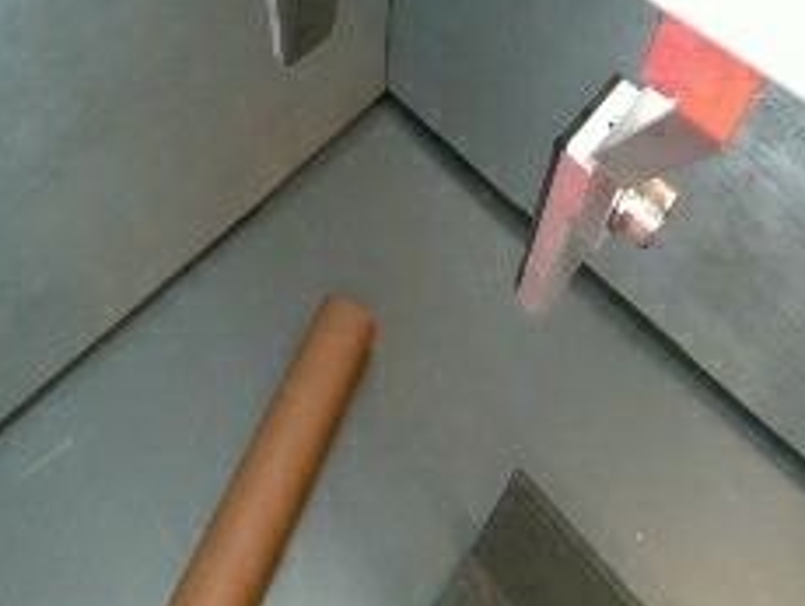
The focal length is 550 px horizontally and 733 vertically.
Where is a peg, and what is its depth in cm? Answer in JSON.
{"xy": [271, 481], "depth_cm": 26.1}
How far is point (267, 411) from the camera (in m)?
0.283
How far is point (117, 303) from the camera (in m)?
0.320
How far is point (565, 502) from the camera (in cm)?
28.0
